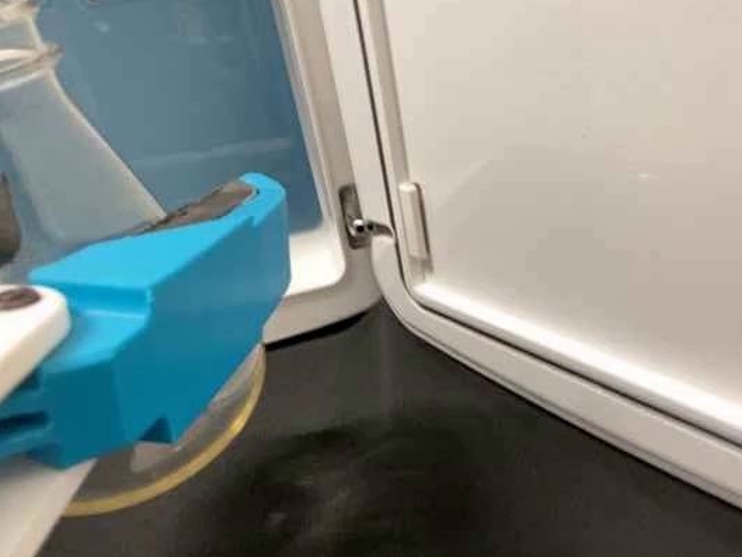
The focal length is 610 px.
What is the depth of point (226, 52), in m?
0.456
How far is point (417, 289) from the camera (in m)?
0.285
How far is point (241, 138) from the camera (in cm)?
47.6
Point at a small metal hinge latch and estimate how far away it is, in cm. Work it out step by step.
Pixel: (361, 227)
Edges: (351, 186), (371, 238)
Span in the image = √((371 - 351)² + (238 - 186)²) = 56 px
True span ≈ 2.9 cm
Depth = focal length × true span / span in the image = 610 × 2.9 / 56 = 31.6 cm
